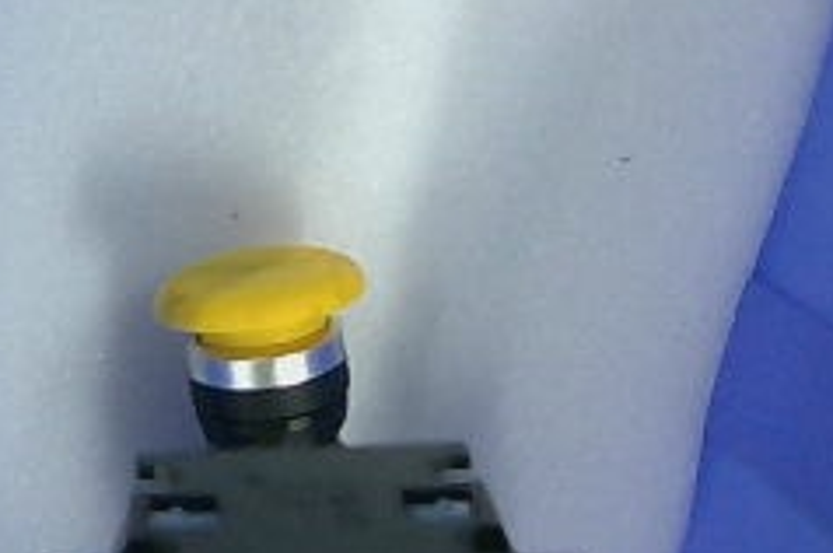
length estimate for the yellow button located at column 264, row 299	3.7 centimeters
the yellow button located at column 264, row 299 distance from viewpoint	28.7 centimeters
